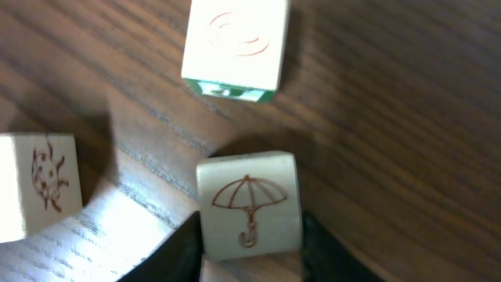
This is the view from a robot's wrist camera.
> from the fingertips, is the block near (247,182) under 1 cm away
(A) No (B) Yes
(A)
